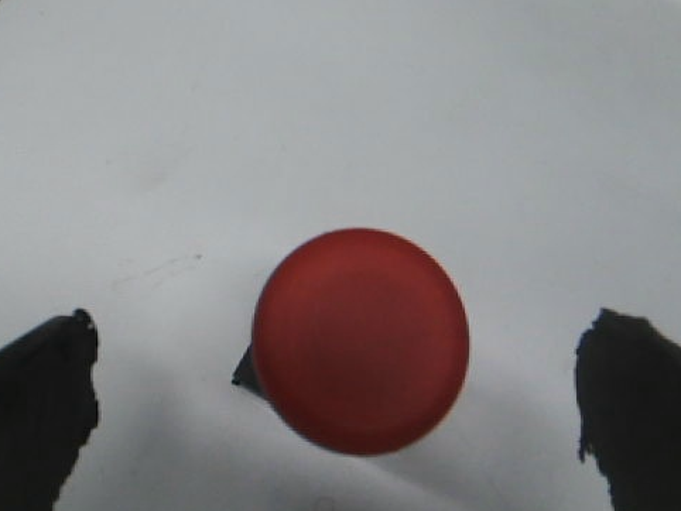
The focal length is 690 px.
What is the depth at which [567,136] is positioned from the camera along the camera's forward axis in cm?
22.3

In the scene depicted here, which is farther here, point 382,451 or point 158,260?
point 158,260

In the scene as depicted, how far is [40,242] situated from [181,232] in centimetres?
3.7

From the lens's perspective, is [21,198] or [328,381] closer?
[328,381]

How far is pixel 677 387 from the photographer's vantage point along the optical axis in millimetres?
90

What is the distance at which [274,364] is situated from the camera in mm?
119

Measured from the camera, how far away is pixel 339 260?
4.89 inches

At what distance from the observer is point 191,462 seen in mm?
183

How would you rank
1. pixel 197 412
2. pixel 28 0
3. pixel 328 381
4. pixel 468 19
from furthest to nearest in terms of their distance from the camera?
1. pixel 468 19
2. pixel 28 0
3. pixel 197 412
4. pixel 328 381

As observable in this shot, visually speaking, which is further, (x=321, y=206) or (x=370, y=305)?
(x=321, y=206)

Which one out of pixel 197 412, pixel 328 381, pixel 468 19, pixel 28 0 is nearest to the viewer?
pixel 328 381

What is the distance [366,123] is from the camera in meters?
0.21

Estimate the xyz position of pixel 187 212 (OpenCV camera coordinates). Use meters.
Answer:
(-0.044, -0.012, 0.198)

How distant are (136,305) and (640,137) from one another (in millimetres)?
166

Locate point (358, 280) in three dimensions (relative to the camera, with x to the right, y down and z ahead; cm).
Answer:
(0.3, 0.4, 12.4)

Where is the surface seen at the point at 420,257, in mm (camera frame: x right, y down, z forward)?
(15, 0, 127)

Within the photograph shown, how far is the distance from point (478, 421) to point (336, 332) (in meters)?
0.09

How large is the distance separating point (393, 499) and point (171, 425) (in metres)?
0.06

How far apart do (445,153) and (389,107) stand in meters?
0.02

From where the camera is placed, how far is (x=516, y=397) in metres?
0.20

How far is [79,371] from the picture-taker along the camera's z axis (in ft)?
0.33

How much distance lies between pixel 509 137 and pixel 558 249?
3.8cm

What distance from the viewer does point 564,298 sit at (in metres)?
0.21
